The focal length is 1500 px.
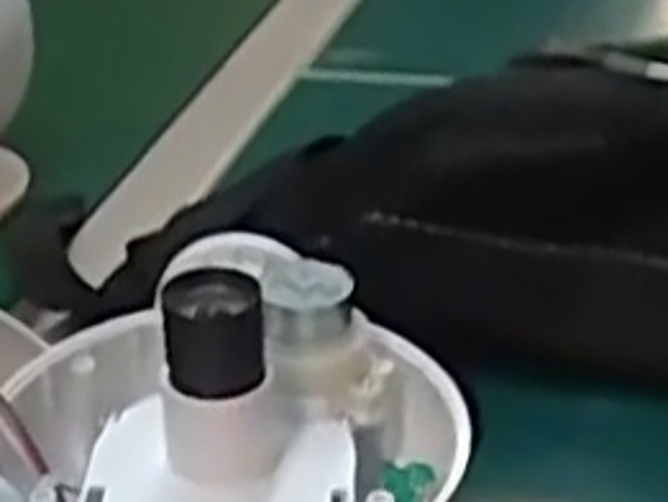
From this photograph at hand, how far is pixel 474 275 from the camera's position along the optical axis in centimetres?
51.1

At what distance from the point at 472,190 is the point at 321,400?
15.5 cm

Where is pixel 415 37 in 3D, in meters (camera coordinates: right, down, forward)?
(0.049, -0.129, 0.929)

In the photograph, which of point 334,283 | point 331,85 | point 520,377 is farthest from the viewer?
point 331,85

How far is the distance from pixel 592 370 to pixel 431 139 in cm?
9.4

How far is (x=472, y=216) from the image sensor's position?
20.14 inches

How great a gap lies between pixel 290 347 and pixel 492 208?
0.16 meters

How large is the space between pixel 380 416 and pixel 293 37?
30.11 inches

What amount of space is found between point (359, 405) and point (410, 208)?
14.7 centimetres

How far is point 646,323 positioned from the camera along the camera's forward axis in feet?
1.64

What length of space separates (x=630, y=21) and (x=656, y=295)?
0.42 m

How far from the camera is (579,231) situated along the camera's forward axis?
50.7 cm

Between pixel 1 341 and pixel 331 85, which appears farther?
pixel 331 85

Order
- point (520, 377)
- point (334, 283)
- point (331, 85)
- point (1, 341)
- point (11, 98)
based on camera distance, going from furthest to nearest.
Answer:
point (331, 85) > point (11, 98) > point (520, 377) > point (1, 341) > point (334, 283)

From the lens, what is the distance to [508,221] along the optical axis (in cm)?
51.1

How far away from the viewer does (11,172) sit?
0.67m

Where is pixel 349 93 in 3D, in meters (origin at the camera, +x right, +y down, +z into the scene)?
(0.007, -0.079, 0.773)

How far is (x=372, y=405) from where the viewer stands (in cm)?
37.8

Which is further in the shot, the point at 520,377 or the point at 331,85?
the point at 331,85

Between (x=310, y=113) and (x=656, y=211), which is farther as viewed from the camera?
(x=310, y=113)

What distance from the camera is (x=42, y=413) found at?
0.39 m

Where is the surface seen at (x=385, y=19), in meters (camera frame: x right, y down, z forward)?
(0.031, -0.140, 0.934)

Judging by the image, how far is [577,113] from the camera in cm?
51.2
